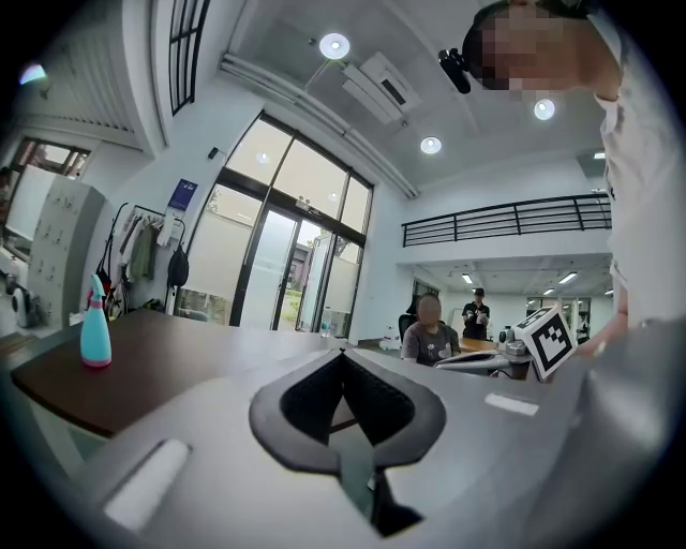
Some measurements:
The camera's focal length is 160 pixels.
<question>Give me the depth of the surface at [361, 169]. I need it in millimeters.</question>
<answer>The surface at [361, 169] is at a depth of 3837 mm.</answer>
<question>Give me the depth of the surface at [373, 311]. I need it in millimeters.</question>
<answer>The surface at [373, 311] is at a depth of 3849 mm.</answer>
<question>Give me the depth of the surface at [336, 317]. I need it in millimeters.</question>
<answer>The surface at [336, 317] is at a depth of 3544 mm.</answer>
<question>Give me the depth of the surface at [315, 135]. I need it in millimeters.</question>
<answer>The surface at [315, 135] is at a depth of 2953 mm.</answer>
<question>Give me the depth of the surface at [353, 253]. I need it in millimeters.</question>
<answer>The surface at [353, 253] is at a depth of 3891 mm.</answer>
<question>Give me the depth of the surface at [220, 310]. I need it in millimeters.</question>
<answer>The surface at [220, 310] is at a depth of 2152 mm.</answer>
